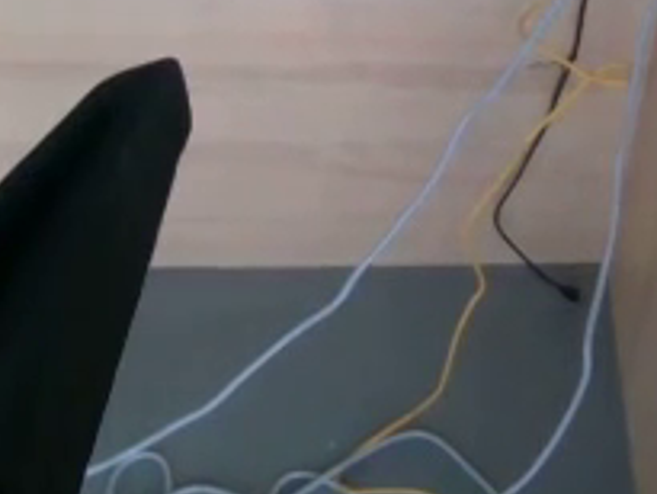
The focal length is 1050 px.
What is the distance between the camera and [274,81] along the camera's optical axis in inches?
42.56

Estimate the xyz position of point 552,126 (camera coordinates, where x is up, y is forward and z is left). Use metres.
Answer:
(0.117, 1.077, -0.233)

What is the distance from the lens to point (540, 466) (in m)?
1.13

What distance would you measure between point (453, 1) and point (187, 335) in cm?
50.8

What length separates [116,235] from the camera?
106 mm

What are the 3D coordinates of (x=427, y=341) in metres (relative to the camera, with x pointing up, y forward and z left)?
(-0.110, 1.228, -0.120)

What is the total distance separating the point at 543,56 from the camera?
1.01 m

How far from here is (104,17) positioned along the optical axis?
1036mm

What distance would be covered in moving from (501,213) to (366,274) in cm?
18.2

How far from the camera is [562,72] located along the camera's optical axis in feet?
3.35

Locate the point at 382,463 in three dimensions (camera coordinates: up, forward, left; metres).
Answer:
(-0.227, 1.161, -0.067)

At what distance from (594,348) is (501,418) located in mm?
132

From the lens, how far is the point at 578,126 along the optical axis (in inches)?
42.20

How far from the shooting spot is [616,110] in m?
1.05

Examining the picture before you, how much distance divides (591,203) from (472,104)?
0.19 meters

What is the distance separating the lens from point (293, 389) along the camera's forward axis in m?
1.22
